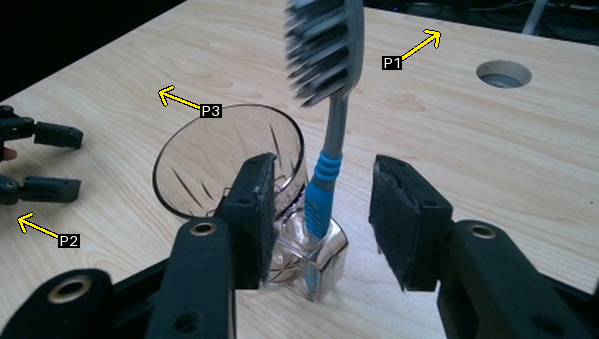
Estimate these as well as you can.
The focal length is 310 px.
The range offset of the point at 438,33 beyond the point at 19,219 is 9.6 cm.
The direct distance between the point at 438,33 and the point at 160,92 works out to 35.6 cm.
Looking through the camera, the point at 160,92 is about 38.6 cm away.
